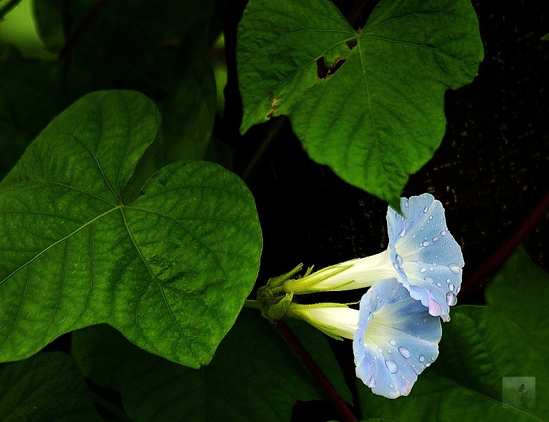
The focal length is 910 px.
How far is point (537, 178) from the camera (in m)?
0.32
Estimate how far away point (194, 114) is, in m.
0.31
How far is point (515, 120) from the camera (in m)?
0.30
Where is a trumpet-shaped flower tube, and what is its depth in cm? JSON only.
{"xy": [402, 259], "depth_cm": 24.6}
